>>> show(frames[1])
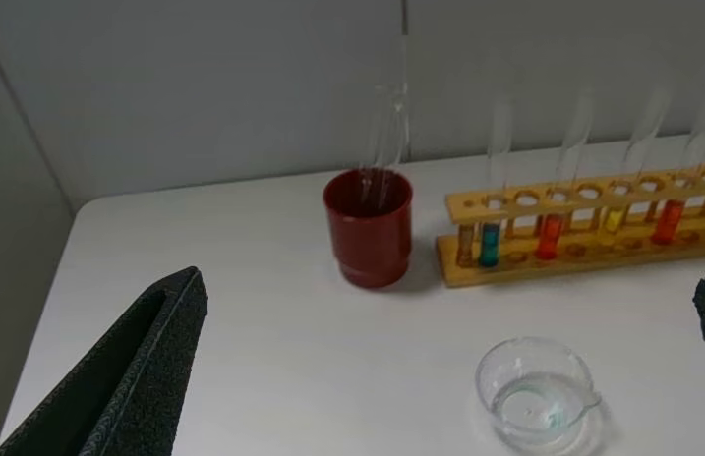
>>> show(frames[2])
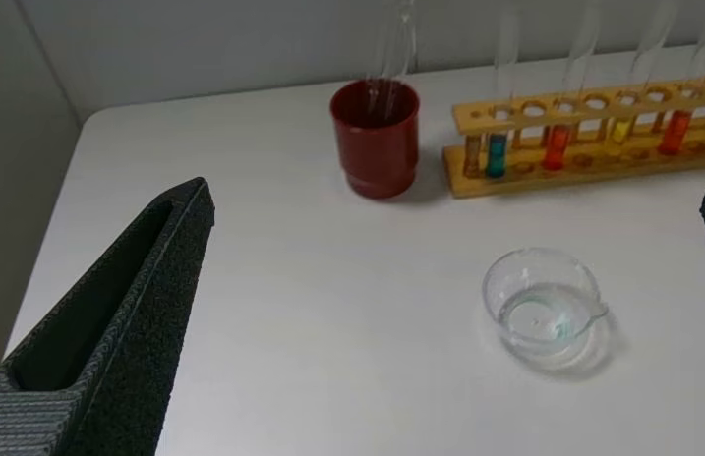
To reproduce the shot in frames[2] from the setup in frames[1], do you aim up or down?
down
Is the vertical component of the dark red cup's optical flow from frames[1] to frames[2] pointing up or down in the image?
up
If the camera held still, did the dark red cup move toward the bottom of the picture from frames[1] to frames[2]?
no
